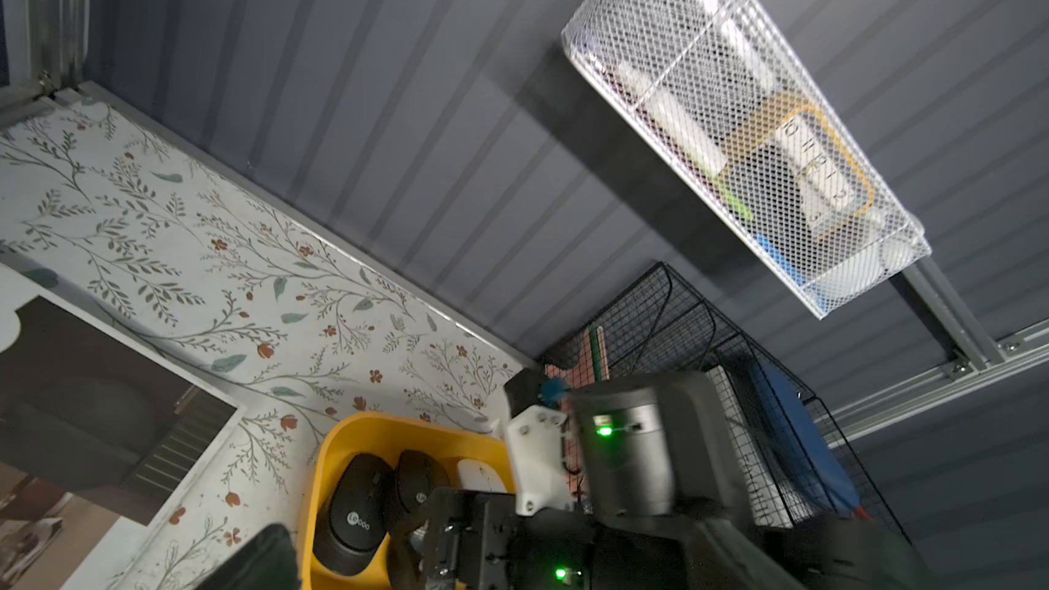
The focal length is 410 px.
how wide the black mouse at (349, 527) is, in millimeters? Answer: I'd say 55 mm.
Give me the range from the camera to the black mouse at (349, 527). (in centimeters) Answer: 33.8 cm from the camera.
